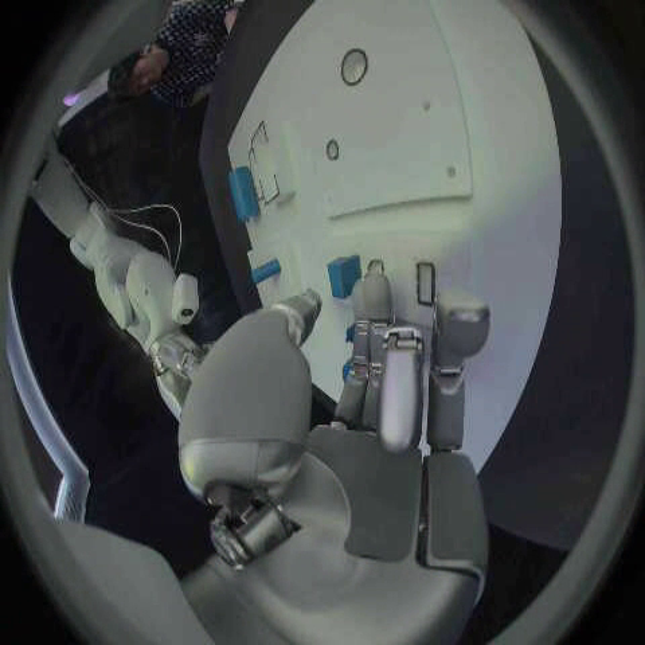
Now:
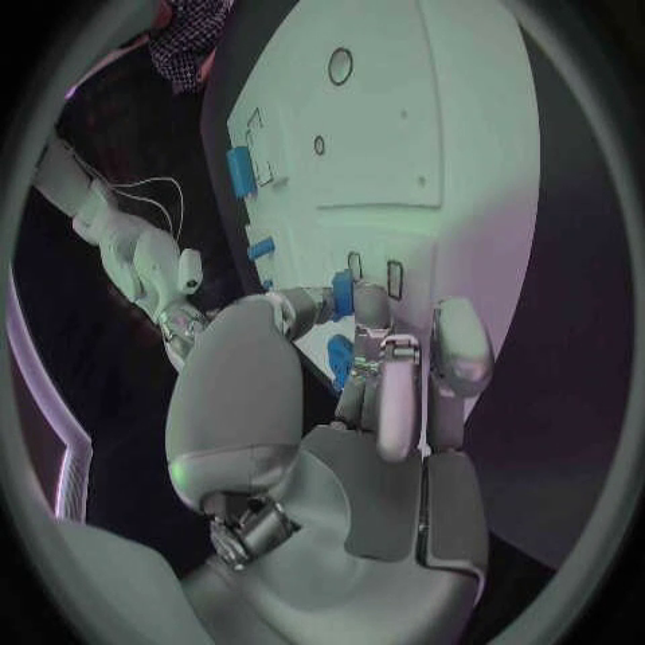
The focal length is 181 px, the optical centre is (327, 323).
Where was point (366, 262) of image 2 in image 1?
[389, 269]
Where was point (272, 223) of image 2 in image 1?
[277, 243]
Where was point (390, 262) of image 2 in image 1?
[419, 264]
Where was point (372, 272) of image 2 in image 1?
[398, 278]
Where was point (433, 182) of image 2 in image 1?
[463, 171]
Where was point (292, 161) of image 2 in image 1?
[300, 173]
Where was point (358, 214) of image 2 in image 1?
[378, 217]
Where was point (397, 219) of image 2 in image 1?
[424, 217]
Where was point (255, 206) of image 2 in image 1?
[258, 228]
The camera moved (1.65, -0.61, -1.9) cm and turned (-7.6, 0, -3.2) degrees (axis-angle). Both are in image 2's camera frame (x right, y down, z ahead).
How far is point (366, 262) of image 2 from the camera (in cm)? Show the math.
In image 1: (389, 269)
Lens distortion: too large to triangulate
Depth ~ 13.7 cm
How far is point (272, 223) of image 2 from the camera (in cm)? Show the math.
In image 1: (277, 243)
Lens distortion: too large to triangulate
Depth ~ 23.7 cm
